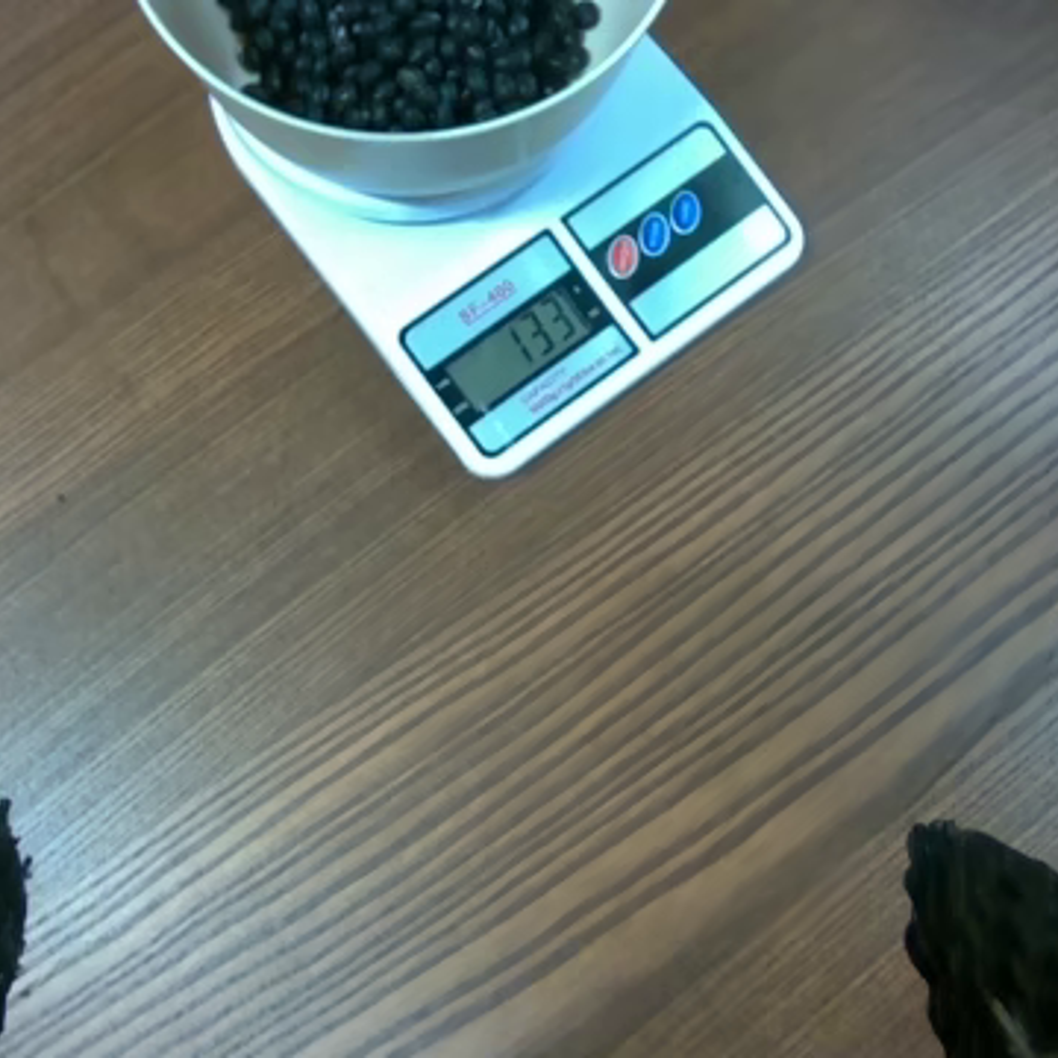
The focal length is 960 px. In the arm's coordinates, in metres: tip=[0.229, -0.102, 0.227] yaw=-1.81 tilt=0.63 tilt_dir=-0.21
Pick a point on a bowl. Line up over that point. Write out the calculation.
Bowl: pixel (442, 163)
Spot straight below the gripper: (497, 751)
Gap right in the picture ≈ -0.016 m
Gap up in the picture ≈ 0.169 m
Picture right, in the arm's axes = (cos(yaw), sin(yaw)) = (cos(-1.81), sin(-1.81)) = (-0.237, -0.972)
Picture up, in the arm's axes = (-sin(yaw), cos(yaw)) = (0.972, -0.237)
Move = gap right × picture right + gap up × picture up = -0.016 × (-0.237, -0.972) + 0.169 × (0.972, -0.237) = (0.168, -0.025) m
New position = tip + move = (0.229, -0.102) + (0.168, -0.025) = (0.397, -0.127) m
Distance to move = √(0.168² + (-0.025)²) = 0.170 m
Lined up to begin with (within 0.02 m)? 0.170 ≥ 0.02, so no
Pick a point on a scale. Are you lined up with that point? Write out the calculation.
Scale: pixel (527, 292)
Spot straight below the gripper: (497, 751)
Gap right in the picture ≈ 0.010 m
Gap up in the picture ≈ 0.159 m
Picture right, in the arm's axes = (cos(yaw), sin(yaw)) = (cos(-1.81), sin(-1.81)) = (-0.237, -0.972)
Picture up, in the arm's axes = (-sin(yaw), cos(yaw)) = (0.972, -0.237)
Move = gap right × picture right + gap up × picture up = 0.010 × (-0.237, -0.972) + 0.159 × (0.972, -0.237) = (0.152, -0.047) m
New position = tip + move = (0.229, -0.102) + (0.152, -0.047) = (0.381, -0.149) m
Distance to move = √(0.152² + (-0.047)²) = 0.159 m
Lined up (within 0.02 m)? 0.159 ≥ 0.02, so no
